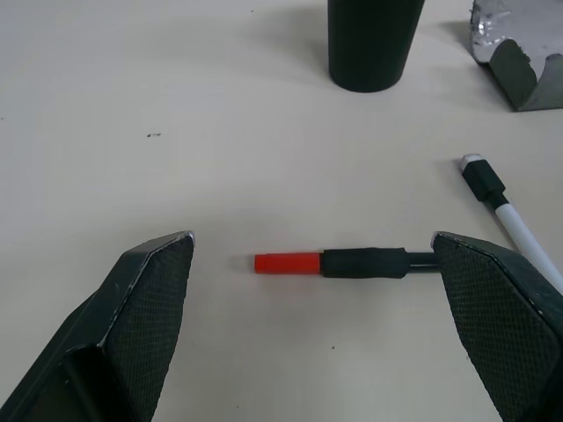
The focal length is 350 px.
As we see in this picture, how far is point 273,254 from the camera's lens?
178 mm

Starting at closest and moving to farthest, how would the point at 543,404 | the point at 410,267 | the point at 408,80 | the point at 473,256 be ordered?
the point at 543,404, the point at 473,256, the point at 410,267, the point at 408,80

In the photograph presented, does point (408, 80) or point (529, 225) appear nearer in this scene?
point (529, 225)

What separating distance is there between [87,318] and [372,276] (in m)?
0.135

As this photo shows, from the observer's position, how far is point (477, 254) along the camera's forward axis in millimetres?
80

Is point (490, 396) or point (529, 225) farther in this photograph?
point (529, 225)

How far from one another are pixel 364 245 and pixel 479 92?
164 millimetres

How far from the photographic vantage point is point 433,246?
4.15 inches

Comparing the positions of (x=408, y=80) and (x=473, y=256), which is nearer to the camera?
(x=473, y=256)

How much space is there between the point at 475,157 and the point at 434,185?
3.0cm

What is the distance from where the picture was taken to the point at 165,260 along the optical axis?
82 mm

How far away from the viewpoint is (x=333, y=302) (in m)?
0.164

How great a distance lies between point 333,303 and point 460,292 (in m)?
0.082

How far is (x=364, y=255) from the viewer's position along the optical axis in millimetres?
172

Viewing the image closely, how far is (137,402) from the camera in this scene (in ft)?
0.213

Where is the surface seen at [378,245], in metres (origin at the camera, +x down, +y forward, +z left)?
(0.018, 0.182, -0.051)

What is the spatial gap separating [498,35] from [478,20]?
0.069 feet

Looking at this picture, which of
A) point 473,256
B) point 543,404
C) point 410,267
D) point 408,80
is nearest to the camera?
point 543,404

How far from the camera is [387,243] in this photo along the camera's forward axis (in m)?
0.183

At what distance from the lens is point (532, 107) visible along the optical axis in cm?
23.8

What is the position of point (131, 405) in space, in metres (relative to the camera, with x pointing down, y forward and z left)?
(0.036, 0.063, 0.028)

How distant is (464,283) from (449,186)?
0.438 feet

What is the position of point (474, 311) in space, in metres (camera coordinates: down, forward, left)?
(0.023, 0.081, -0.045)
